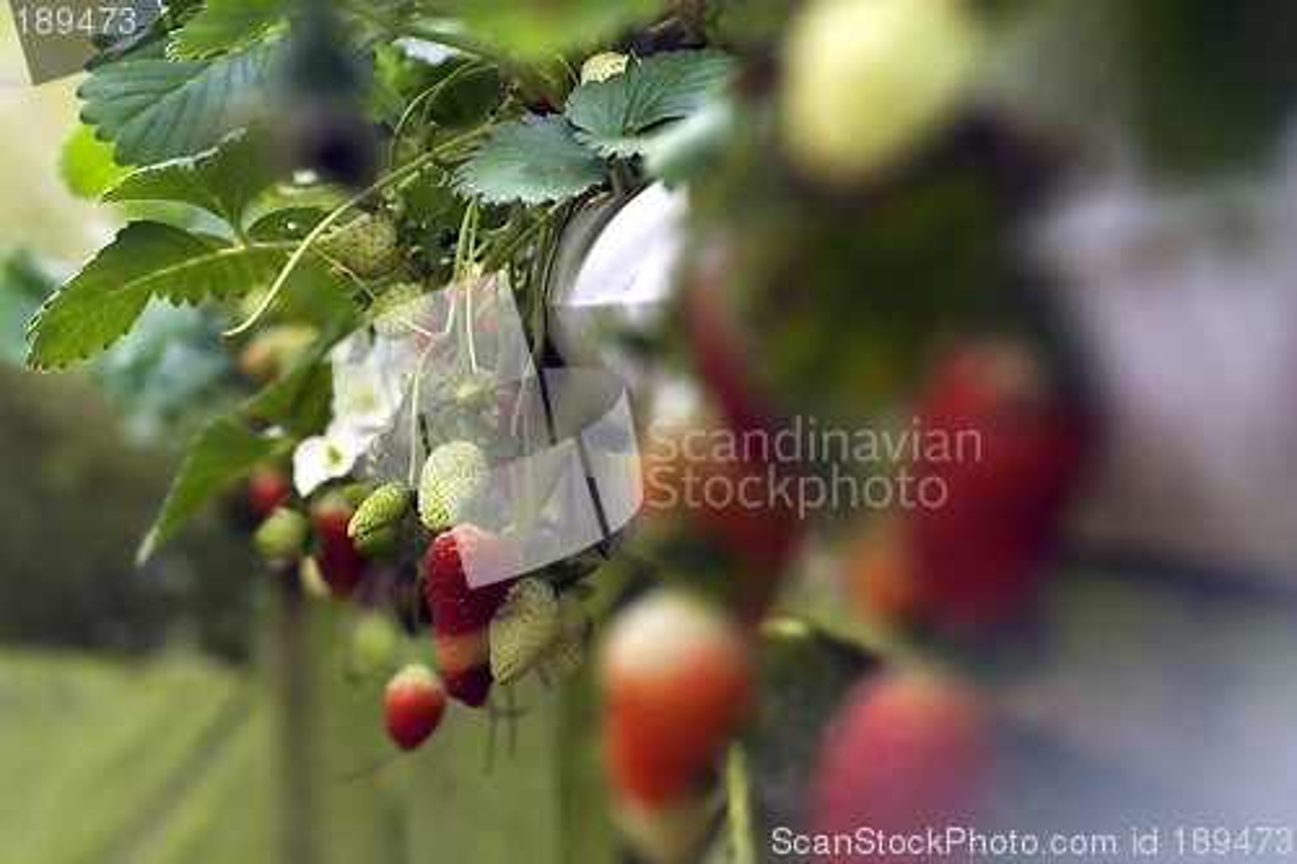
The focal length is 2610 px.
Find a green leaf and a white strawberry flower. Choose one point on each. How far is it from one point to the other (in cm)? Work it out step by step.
Green leaf: at (138, 284), depth ≈ 67.9 cm
White strawberry flower: at (328, 455), depth ≈ 71.6 cm
Difference in the image plane ≈ 6.3 cm
Depth difference = 71.6 − 67.9 = 3.7 cm
Distance = √(difference in the image plane² + depth difference²) = √(6.3² + 3.7²) = 7.3 cm
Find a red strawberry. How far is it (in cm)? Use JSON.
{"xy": [989, 483], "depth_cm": 34.9}
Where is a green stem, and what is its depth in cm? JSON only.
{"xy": [333, 221], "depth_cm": 64.4}
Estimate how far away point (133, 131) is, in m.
0.65
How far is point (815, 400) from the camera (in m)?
0.35
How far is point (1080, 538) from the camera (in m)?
0.34
